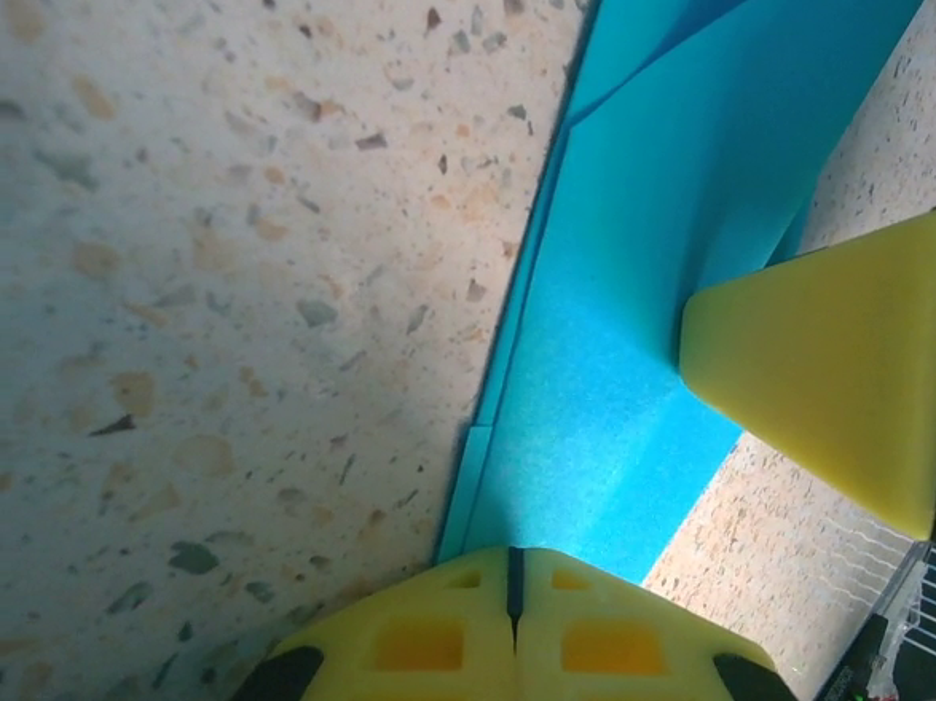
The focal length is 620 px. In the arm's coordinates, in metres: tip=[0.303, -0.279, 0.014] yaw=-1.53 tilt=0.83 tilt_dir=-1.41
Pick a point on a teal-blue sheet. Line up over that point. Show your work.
Teal-blue sheet: at (723, 82)
Where the gripper would land: (496, 566)
Offset right in the image ≈ 0.046 m
Offset up in the image ≈ 0.069 m
Image right, in the arm's axes = (cos(yaw), sin(yaw)) = (cos(-1.53), sin(-1.53)) = (0.041, -0.999)
Image up, in the arm's axes = (-sin(yaw), cos(yaw)) = (0.999, 0.041)
Move = offset right × image right + offset up × image up = 0.046 × (0.041, -0.999) + 0.069 × (0.999, 0.041) = (0.071, -0.043) m
Goal = tip + move = (0.303, -0.279) + (0.071, -0.043) = (0.374, -0.322) m
Length of the move = √(0.071² + (-0.043)²) = 0.083 m
Lined up before moving (within 0.02 m)? 0.083 ≥ 0.02, so no
